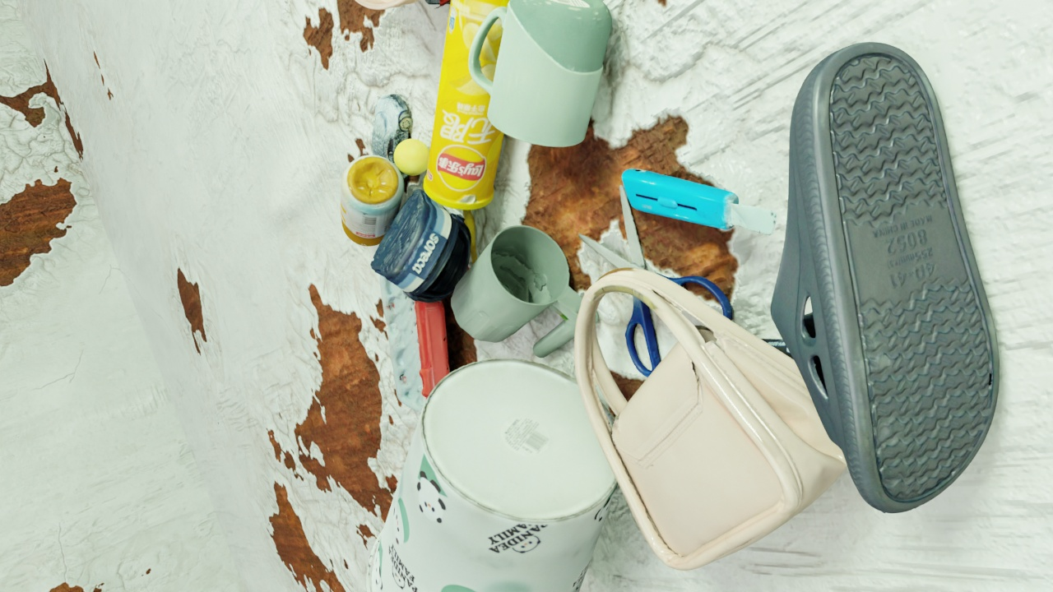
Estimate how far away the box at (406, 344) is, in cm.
95.1
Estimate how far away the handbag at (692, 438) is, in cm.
59.2
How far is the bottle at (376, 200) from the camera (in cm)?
88.9
